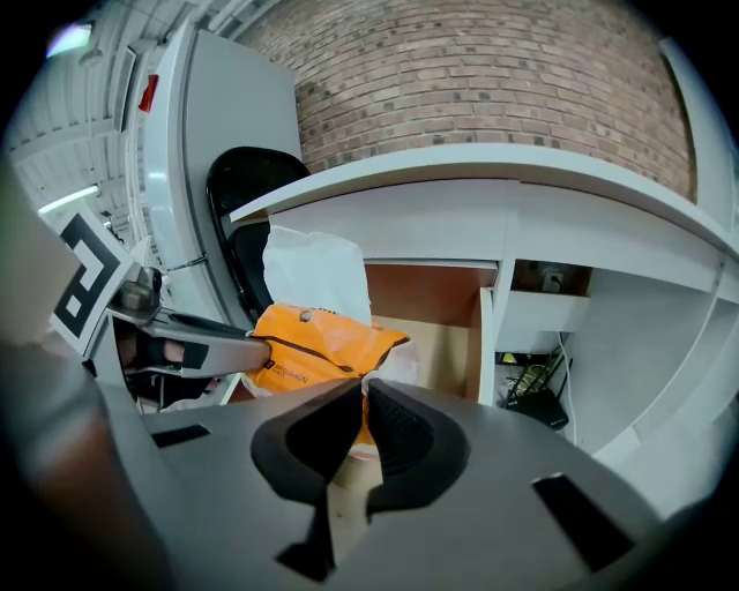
<question>The surface at <296, 279> — depth? No need to be exact.</question>
<answer>about 15 centimeters</answer>
<question>Say the depth of the surface at <443, 169>. No need to be exact.</question>
<answer>about 10 centimeters</answer>
<question>Camera-wise, the orange pack located at <319, 345> or the surface at <296, 221>, which is closer?</question>
<answer>the orange pack located at <319, 345></answer>
<question>Range to the surface at <357, 268>? No need to be exact.</question>
<answer>about 16 centimeters</answer>
<question>How far is the surface at <285, 146> from me, looking through this camera? No need to be exact.</question>
<answer>about 55 centimeters</answer>
